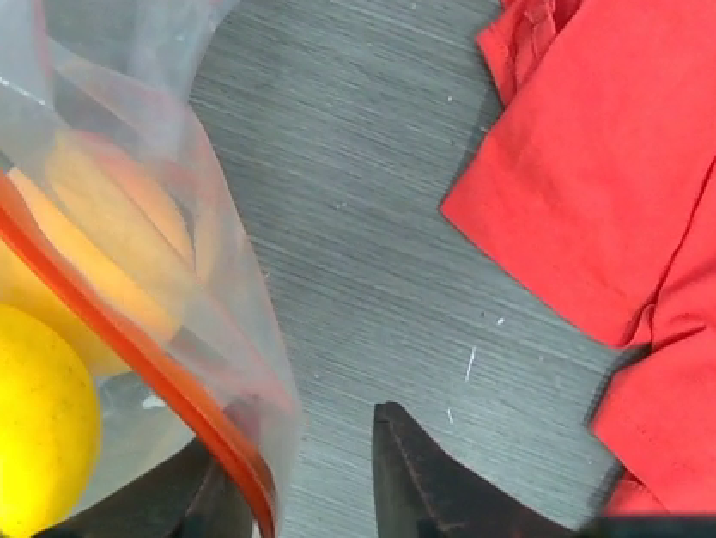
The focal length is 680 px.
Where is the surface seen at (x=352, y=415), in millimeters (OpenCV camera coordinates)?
(-3, 70, 319)

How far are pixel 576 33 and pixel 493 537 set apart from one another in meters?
0.26

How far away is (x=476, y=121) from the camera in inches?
12.92

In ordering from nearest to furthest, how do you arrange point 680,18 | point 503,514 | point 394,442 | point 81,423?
1. point 503,514
2. point 394,442
3. point 81,423
4. point 680,18

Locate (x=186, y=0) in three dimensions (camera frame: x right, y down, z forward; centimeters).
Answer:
(-7.9, -12.2, 31.7)

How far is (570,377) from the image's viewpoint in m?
0.33

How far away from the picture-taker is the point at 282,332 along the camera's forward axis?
32.0cm

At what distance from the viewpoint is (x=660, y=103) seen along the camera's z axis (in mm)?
309

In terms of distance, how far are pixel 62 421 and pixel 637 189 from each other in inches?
10.33

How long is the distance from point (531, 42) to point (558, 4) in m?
0.03

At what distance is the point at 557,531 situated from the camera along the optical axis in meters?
0.07

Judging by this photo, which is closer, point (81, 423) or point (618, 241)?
point (81, 423)

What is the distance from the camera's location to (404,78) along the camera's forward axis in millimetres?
328

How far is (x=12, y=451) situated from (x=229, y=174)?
0.18 m

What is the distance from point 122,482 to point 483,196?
0.22 metres

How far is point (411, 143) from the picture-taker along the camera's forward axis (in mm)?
327

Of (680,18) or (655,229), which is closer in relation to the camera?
(680,18)

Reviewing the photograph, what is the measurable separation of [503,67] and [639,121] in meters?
0.06

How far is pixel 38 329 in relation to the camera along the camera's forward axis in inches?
7.15

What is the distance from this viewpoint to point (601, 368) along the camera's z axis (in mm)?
326

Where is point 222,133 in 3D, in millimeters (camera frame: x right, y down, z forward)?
(-64, -63, 323)

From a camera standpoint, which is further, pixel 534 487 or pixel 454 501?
pixel 534 487

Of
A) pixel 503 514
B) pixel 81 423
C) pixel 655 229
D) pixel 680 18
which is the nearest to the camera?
pixel 503 514
